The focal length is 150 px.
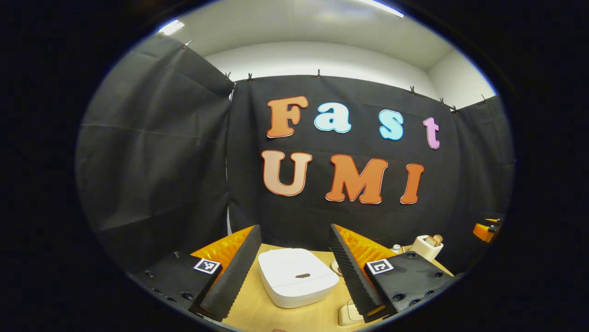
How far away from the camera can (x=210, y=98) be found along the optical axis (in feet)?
2.412

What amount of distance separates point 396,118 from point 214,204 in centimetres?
132.0

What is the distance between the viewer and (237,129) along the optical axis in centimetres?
92.2

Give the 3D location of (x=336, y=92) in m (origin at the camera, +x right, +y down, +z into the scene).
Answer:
(0.265, -0.546, 0.807)

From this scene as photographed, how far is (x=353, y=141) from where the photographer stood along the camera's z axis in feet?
2.585

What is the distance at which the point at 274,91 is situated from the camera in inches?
34.62

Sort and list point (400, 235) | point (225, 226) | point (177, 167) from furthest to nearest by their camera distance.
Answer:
1. point (225, 226)
2. point (400, 235)
3. point (177, 167)

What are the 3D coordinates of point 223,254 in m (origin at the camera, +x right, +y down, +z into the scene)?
(-0.054, 0.074, 0.083)

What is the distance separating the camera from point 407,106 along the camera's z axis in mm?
707

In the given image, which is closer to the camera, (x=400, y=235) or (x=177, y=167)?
(x=177, y=167)

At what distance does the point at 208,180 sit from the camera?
77.4 centimetres

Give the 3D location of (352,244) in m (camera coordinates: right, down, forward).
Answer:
(0.048, 0.073, 0.101)

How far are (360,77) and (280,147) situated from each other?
86.1 cm

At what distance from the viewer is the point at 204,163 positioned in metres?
0.741

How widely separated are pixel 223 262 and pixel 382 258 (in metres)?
0.112

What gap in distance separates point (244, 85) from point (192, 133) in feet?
2.006

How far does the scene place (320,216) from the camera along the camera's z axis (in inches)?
32.45

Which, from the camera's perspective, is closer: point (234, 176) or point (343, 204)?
point (343, 204)

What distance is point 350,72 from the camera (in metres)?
0.848

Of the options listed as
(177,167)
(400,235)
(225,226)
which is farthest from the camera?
(225,226)

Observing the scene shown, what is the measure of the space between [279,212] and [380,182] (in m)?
0.645

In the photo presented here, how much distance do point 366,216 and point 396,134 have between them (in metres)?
0.599

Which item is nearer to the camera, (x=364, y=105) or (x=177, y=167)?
(x=177, y=167)
